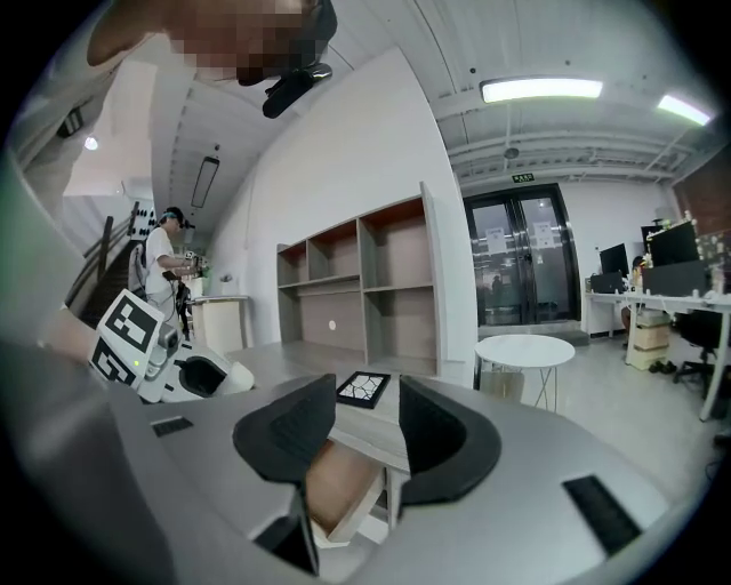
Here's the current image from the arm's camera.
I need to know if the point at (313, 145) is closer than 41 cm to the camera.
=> no
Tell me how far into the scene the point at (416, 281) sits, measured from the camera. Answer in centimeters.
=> The camera is 63.3 cm from the point at (416, 281).
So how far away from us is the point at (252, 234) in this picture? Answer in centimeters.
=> Estimated at 155.5 cm.
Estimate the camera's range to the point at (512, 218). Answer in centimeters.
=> That's 240.9 cm.
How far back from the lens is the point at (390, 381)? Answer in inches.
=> Close to 18.0 in.
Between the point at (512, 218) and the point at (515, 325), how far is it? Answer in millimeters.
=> I'd say 1875 mm.
